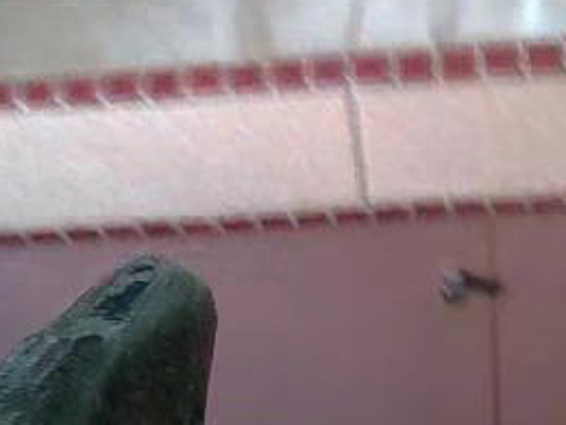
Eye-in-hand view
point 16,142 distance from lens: 427 mm.
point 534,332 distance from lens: 515 mm.
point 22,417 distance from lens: 69 mm.
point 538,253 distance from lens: 484 mm.
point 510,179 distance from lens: 402 mm.
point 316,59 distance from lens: 400 mm.
